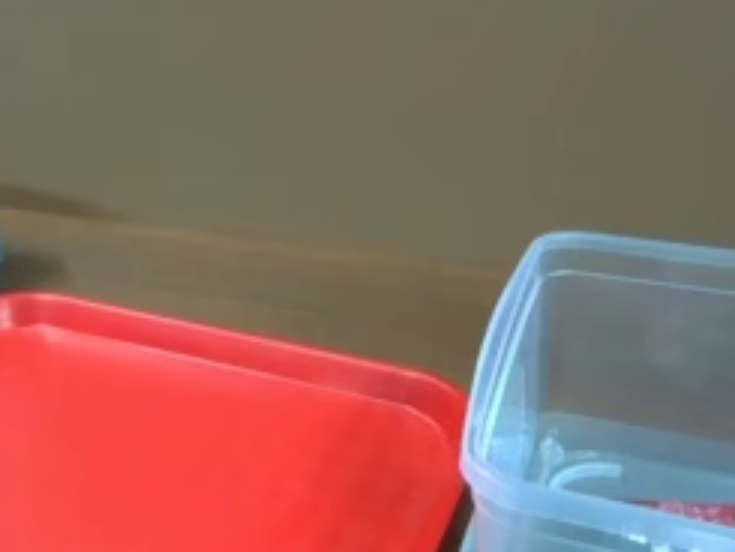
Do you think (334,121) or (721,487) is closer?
(721,487)

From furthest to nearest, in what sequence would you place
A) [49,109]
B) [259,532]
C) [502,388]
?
[49,109]
[259,532]
[502,388]

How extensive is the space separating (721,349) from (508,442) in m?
0.12

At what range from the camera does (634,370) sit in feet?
1.40

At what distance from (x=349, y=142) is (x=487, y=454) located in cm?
36.8

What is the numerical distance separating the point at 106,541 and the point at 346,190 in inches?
12.39

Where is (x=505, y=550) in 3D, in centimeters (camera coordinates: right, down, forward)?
(3.7, 7.5, 27.3)

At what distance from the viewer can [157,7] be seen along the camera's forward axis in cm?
61.6

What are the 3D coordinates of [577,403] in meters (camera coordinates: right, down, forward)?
(0.091, 0.056, 0.443)

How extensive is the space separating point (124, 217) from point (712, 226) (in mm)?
386

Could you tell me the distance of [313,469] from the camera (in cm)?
42.7

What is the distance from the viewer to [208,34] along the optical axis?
2.017 feet

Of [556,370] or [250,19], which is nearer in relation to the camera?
[556,370]

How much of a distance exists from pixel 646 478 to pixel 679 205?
209mm

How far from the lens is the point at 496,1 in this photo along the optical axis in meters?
0.56

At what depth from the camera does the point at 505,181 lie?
1.983ft

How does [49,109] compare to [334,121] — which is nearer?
[334,121]

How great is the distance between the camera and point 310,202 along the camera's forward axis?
0.65 metres

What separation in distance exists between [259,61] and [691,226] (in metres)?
0.28

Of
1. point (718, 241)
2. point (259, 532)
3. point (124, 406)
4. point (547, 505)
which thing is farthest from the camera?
point (718, 241)

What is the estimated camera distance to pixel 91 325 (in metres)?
0.53

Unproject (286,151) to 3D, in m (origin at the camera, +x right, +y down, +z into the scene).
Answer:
(-0.054, -0.081, 0.634)

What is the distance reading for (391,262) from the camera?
2.085ft
